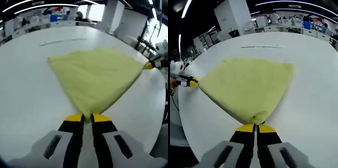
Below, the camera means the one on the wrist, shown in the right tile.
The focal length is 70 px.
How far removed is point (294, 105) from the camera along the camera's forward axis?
13.1cm

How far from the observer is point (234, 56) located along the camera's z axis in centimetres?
38.4

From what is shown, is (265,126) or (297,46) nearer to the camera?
(265,126)

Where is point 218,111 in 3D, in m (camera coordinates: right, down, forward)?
(-0.091, 0.069, 0.165)

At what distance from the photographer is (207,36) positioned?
13.509 feet

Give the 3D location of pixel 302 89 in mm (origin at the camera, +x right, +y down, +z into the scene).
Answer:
(117, 12, 149)

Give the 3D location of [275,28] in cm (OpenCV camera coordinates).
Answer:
(61.8, -163.1, 163.4)

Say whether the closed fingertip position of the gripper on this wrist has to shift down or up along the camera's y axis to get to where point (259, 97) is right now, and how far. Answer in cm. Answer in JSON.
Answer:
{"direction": "up", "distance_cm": 3.7}

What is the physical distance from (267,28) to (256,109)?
7.805ft

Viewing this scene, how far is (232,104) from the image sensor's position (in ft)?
0.526

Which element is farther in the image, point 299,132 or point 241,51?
point 241,51

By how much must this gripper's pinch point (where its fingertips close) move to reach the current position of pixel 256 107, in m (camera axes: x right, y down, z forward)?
(-0.009, -0.019, 0.014)

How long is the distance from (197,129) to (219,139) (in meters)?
0.092

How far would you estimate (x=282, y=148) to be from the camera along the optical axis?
4.3 cm

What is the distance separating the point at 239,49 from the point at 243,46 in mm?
67

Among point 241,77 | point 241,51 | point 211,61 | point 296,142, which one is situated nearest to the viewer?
point 296,142

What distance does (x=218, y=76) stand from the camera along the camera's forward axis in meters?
0.272

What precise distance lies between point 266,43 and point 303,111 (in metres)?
0.442

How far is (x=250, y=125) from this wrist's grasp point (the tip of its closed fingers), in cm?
3.0

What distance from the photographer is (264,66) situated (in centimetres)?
23.2

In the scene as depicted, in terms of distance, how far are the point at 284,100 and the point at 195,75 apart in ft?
1.850

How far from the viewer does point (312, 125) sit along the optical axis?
90 millimetres

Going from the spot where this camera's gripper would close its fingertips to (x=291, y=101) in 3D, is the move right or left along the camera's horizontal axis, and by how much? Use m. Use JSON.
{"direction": "right", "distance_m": 0.068}

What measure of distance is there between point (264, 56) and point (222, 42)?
4.542 ft

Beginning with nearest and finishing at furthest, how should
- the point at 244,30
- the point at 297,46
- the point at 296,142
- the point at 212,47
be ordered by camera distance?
1. the point at 296,142
2. the point at 297,46
3. the point at 212,47
4. the point at 244,30

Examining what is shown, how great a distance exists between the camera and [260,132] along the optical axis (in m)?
0.079

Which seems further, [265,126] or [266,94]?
[266,94]
